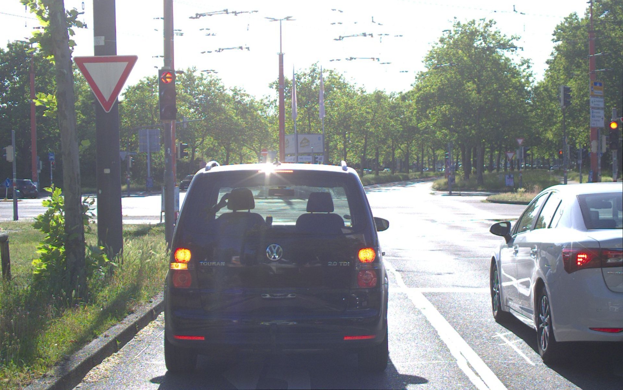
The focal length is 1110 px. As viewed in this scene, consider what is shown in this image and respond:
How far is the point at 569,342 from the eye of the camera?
8.59m

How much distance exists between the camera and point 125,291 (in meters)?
12.8

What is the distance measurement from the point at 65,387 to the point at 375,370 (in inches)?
91.4

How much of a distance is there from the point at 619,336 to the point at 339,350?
2054 millimetres

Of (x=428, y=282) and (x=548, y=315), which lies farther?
(x=428, y=282)

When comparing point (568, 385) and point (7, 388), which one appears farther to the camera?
point (568, 385)

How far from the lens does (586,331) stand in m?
8.31

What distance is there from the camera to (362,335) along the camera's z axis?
26.2 feet

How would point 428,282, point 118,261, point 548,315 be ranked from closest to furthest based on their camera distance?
point 548,315 → point 118,261 → point 428,282

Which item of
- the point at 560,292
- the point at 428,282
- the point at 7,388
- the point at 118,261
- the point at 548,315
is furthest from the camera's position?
the point at 428,282

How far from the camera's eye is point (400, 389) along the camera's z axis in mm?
8108

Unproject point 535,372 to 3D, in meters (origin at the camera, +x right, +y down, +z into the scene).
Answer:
(1.78, 1.42, 8.75)

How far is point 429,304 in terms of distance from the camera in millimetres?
13399

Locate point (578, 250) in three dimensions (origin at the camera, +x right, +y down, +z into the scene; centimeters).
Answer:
(204, 45, 842)

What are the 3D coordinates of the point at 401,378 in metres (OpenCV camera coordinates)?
(0.70, 1.41, 8.45)

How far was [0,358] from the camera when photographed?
8.13 metres

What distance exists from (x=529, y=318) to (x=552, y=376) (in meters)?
1.66

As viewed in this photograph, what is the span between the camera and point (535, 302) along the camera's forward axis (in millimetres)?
9870

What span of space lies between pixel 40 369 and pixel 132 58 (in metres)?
7.23

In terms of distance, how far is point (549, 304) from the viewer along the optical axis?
9305 millimetres

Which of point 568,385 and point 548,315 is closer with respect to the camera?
point 568,385

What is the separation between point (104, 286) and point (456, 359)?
14.6 feet

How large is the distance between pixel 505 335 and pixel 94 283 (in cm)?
453
